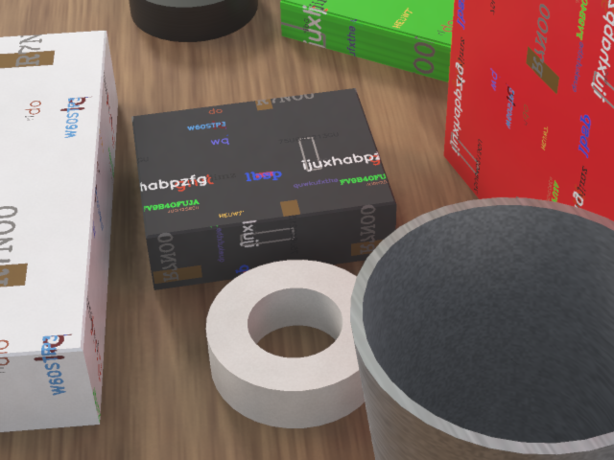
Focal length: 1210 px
- depth gap the box at (260, 186) vs pixel (574, 413): 9.4 centimetres
- pixel (349, 358) depth value: 39.1 centimetres
- depth to pixel (488, 139): 45.0 centimetres
